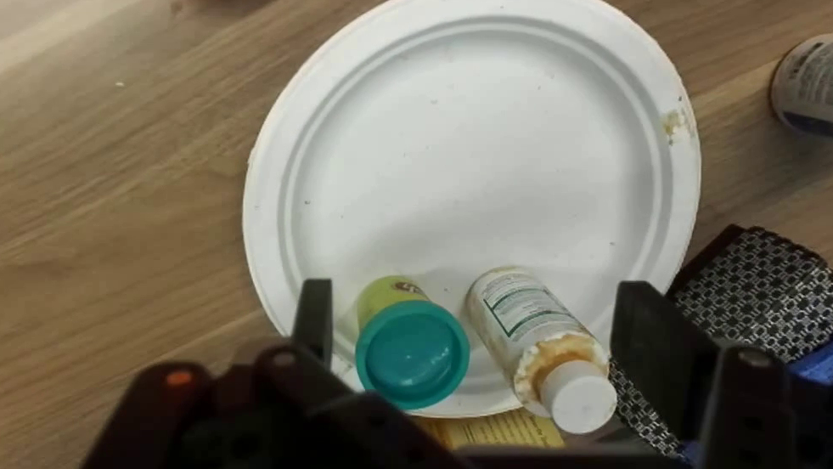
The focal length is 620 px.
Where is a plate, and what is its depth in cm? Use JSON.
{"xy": [476, 134], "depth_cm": 29.7}
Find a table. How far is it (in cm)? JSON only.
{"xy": [26, 235], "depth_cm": 29.3}
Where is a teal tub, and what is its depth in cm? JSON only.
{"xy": [413, 354], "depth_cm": 27.3}
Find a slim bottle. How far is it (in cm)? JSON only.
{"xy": [524, 316], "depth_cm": 27.1}
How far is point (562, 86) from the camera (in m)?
0.291
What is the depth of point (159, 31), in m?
0.270
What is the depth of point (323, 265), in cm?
30.8
